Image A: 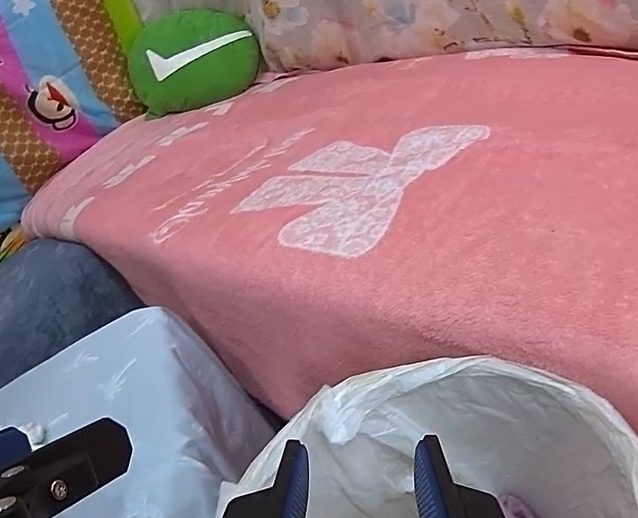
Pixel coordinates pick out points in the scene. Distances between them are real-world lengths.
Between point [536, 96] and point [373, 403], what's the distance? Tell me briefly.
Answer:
approx 0.486 m
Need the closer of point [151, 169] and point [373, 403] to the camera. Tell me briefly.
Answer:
Point [373, 403] is nearer the lens.
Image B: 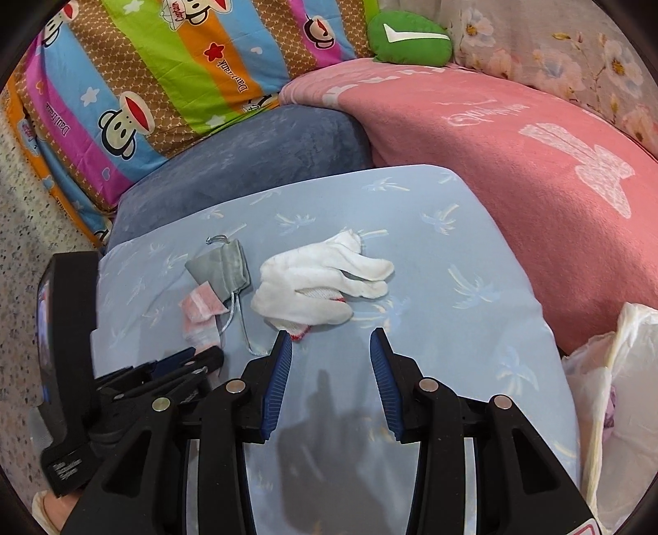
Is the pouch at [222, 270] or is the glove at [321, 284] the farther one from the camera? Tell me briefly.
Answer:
The more distant is the pouch.
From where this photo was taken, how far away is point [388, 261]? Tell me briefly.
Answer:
I'd estimate 0.215 m.
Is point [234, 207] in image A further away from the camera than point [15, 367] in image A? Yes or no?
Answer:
No.
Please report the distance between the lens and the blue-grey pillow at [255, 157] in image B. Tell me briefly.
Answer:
0.508 m.
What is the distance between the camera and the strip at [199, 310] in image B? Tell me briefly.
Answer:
0.214 m or so.
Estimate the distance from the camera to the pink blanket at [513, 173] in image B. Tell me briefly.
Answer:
I'd say 0.247 m.
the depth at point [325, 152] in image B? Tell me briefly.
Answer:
I'd estimate 0.565 m.
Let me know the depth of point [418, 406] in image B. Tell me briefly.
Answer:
Close to 0.072 m.
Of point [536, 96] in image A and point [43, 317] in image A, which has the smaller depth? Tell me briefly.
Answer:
Point [536, 96] in image A is in front.
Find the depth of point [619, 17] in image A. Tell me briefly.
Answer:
The depth is 0.626 m.
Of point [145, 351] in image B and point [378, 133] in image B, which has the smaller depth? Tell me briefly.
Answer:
Looks like point [145, 351] in image B.
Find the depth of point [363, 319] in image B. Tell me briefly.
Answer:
About 0.197 m.
